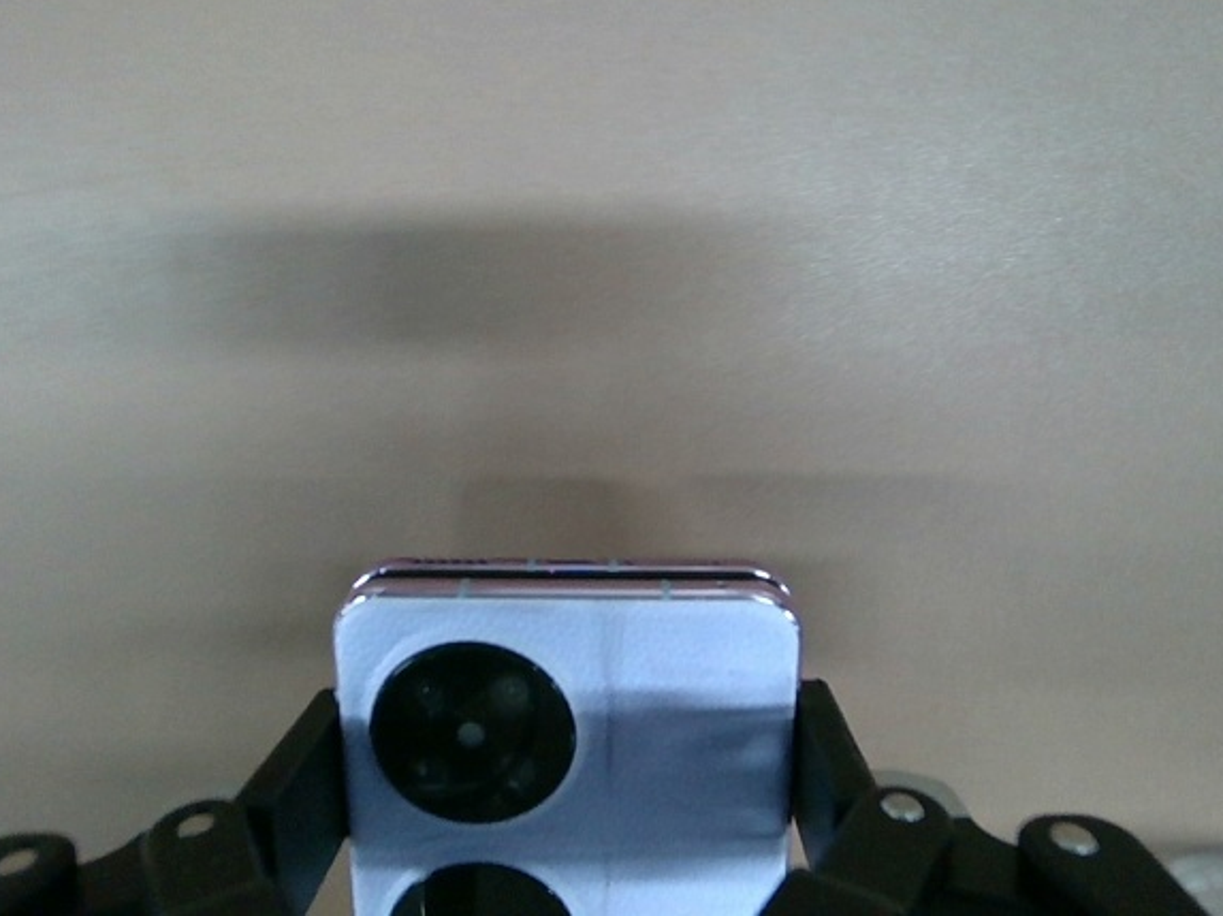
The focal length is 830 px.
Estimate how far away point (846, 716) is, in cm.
20.7
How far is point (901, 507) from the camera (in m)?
0.196
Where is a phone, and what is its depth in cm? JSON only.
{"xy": [568, 729], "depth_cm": 13.5}
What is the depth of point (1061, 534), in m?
0.195
